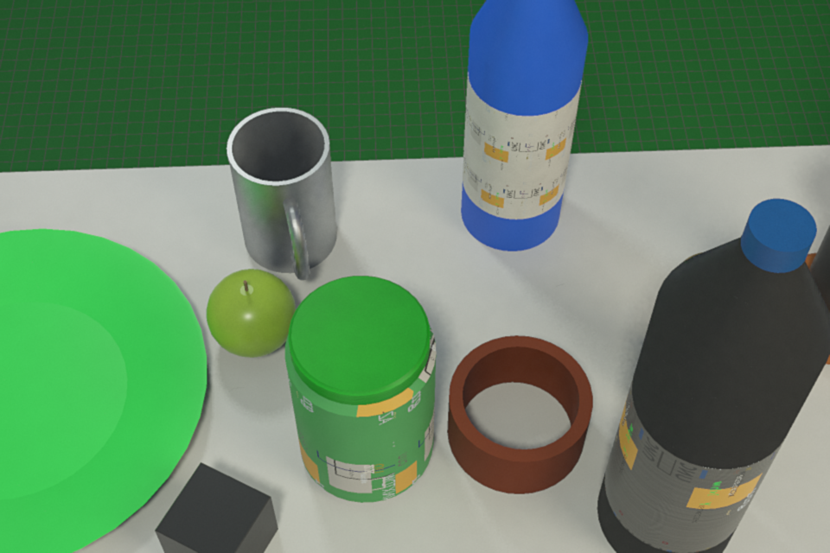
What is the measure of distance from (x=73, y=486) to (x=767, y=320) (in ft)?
1.537

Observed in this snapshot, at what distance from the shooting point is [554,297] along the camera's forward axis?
89.5 centimetres

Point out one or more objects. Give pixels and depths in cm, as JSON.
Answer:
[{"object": "jar", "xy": [362, 387], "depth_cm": 68.7}]

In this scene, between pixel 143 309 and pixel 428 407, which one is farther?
pixel 143 309

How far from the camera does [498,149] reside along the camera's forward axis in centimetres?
82.9

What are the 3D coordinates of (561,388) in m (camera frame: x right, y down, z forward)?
(0.099, 0.076, 0.829)

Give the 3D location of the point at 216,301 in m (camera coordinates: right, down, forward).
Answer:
(-0.135, 0.017, 0.832)

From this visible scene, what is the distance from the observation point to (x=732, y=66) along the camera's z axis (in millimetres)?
1882

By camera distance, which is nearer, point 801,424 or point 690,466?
point 690,466

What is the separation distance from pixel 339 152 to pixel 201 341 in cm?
95.8

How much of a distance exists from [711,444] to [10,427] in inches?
18.61

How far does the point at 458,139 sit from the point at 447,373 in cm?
97.8

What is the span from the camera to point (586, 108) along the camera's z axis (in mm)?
1833

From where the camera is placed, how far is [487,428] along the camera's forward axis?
0.834 metres

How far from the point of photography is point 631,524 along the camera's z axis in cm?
74.0

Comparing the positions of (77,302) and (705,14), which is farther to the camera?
(705,14)

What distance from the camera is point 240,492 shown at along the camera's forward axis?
29.57 inches

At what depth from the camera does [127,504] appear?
0.784 meters
